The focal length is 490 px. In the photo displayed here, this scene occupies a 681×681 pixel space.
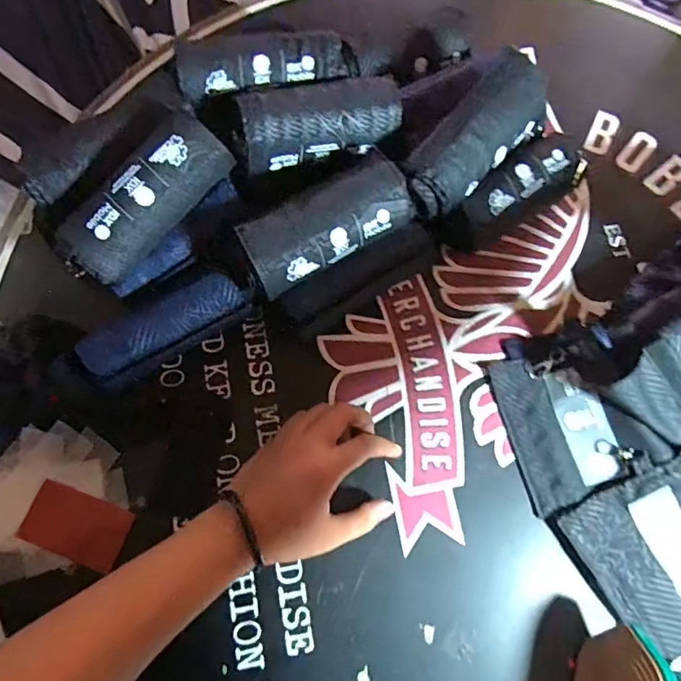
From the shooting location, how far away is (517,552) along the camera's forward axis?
1.365 ft

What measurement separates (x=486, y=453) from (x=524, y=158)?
0.280 metres

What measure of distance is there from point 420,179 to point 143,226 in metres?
0.231

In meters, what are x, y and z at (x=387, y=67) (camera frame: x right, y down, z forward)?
(0.049, -0.284, 0.505)

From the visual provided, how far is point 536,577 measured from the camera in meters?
0.410

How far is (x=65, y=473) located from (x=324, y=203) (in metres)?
0.322

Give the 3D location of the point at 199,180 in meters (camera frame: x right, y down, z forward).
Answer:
(-0.113, -0.128, 0.390)

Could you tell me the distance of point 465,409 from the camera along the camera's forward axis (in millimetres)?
451

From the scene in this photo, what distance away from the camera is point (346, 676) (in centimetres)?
39.0

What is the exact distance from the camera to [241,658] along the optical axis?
1.284 feet

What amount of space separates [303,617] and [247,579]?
55 mm

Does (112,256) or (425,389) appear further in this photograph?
(425,389)

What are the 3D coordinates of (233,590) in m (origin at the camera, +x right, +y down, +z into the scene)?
(-0.089, 0.208, 0.404)

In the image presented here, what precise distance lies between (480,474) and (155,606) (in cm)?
27.8

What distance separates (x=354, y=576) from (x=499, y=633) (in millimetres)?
127

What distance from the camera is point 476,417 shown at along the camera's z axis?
0.449 m

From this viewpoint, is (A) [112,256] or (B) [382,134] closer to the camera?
(A) [112,256]

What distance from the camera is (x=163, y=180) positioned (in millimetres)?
379

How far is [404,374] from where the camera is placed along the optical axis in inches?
18.05

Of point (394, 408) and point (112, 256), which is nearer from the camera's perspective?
point (112, 256)

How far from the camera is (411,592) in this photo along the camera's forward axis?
1.338 ft
